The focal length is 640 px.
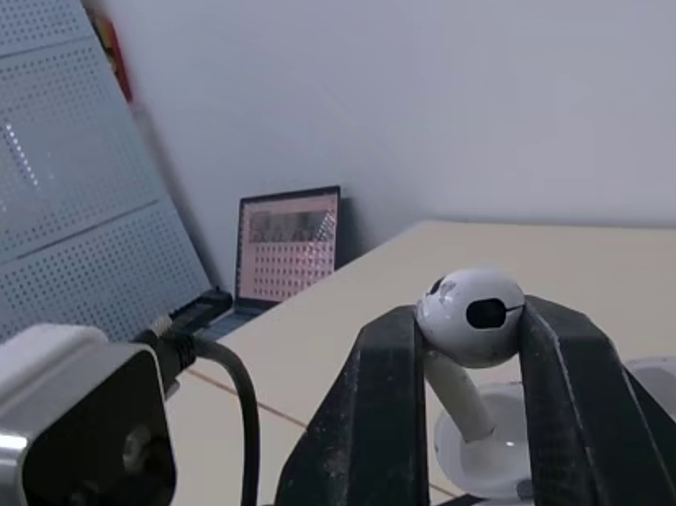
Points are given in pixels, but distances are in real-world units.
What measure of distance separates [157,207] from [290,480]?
1.326 metres

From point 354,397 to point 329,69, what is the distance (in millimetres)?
873

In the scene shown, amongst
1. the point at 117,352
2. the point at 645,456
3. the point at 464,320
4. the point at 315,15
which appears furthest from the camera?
the point at 315,15

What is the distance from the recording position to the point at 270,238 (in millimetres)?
1128

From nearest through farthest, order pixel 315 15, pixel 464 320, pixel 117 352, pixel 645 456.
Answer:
pixel 645 456
pixel 464 320
pixel 117 352
pixel 315 15

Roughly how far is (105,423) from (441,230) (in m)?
0.700

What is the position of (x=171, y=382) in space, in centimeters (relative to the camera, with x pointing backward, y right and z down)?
(-16.0, -4.0, 3.2)

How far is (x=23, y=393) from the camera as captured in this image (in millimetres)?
120

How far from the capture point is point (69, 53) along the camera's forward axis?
121.5cm

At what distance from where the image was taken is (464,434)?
4.33 inches

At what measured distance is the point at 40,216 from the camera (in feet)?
3.957

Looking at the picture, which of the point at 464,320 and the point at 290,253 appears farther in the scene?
the point at 290,253

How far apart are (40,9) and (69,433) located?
1255mm

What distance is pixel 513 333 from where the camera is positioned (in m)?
0.092

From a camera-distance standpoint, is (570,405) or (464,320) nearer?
(570,405)

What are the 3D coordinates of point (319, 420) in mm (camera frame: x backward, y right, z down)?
(-72, -2, 19)

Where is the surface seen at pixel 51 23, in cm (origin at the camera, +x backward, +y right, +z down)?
(-119.2, -50.9, -41.0)

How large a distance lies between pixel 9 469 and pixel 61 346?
1.20 inches

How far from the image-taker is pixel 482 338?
92mm

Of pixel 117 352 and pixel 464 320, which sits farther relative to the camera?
pixel 117 352

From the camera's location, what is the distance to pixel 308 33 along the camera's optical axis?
0.900m

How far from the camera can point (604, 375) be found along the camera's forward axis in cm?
7.0

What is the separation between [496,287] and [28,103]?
125.4 cm
